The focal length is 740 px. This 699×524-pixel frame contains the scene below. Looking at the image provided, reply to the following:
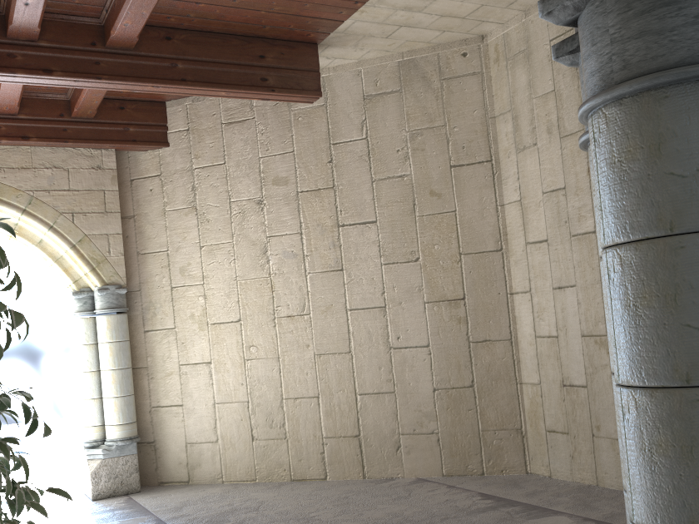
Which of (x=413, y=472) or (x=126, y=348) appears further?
(x=126, y=348)

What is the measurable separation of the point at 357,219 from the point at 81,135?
2.39 m

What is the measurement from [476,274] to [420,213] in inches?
25.6

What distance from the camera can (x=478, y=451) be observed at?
220 inches

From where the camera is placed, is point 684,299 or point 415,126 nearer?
point 684,299

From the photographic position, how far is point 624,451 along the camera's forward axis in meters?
1.24

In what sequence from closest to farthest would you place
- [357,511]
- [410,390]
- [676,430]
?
[676,430] → [357,511] → [410,390]

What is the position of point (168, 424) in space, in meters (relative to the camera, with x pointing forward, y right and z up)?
(6.29, -1.58, -1.41)

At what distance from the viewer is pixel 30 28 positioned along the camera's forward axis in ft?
14.5

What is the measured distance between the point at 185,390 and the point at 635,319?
5.51m

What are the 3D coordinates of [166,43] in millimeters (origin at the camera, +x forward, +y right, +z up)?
(5003, -1223, 1457)

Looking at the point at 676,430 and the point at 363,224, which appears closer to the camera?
the point at 676,430

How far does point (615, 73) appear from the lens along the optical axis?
1.21 m

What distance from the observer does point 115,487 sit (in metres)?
5.95

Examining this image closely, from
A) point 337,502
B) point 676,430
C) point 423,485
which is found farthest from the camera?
point 423,485

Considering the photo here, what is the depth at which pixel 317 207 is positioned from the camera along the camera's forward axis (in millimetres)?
6052

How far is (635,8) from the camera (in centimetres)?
119

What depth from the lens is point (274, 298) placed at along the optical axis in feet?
20.0

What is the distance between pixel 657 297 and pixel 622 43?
402 mm

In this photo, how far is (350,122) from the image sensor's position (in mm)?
6022

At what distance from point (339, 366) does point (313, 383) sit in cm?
27

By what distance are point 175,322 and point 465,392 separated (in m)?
2.54

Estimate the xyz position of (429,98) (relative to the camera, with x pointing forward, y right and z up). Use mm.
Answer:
(5860, 622, 1266)
